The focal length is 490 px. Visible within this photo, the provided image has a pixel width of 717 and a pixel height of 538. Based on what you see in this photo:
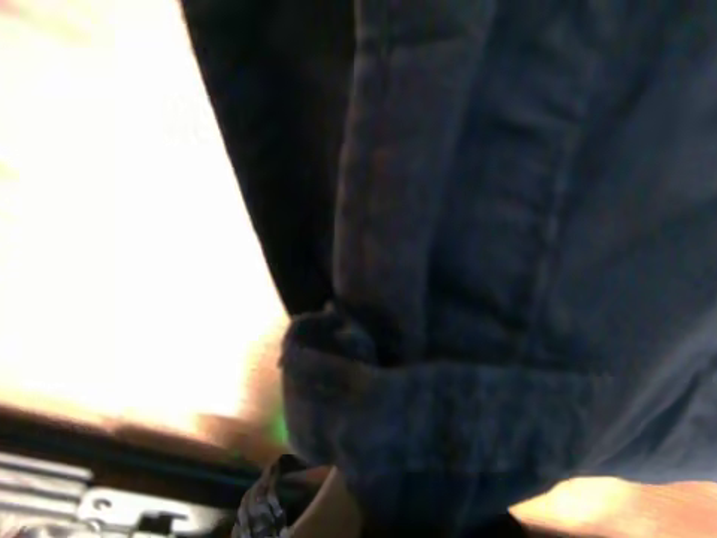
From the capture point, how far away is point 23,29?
0.524ft

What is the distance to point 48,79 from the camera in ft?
0.553

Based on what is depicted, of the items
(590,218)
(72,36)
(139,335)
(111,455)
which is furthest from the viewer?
(111,455)

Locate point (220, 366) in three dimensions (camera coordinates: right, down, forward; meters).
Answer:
(-0.067, 0.048, 0.246)

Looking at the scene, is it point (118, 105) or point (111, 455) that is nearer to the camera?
point (118, 105)

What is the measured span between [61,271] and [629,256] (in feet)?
0.777

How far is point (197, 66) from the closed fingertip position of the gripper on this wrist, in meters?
0.134

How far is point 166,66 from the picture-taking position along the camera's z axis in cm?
16.6

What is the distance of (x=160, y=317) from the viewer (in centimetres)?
22.7

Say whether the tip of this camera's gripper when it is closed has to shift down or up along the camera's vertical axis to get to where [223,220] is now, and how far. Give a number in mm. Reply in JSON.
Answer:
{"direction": "up", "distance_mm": 53}

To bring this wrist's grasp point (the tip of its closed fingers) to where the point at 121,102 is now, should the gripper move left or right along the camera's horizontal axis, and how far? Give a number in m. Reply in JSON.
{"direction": "left", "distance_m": 0.088}

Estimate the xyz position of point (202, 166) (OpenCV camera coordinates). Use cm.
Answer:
(-5.7, -3.8, 18.6)

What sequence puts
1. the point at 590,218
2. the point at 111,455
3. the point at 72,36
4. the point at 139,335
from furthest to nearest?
the point at 111,455, the point at 139,335, the point at 590,218, the point at 72,36

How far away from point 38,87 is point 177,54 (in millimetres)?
48

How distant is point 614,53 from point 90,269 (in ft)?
0.718

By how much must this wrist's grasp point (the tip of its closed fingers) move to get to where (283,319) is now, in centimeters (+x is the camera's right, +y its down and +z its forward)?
(-4.3, -1.1, 13.4)

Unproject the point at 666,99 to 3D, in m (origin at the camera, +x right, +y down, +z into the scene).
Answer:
(0.114, -0.063, 0.168)

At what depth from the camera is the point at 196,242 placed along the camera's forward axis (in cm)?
20.5

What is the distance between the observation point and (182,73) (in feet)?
0.549

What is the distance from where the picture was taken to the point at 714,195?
0.189m

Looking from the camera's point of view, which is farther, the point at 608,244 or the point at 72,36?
the point at 608,244

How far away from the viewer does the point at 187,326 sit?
9.06 inches

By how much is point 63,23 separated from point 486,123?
13.6cm

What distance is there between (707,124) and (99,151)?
22.8 cm

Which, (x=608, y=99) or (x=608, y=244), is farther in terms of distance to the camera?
(x=608, y=244)

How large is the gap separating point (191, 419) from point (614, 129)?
24.6cm

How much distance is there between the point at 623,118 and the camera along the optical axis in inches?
6.72
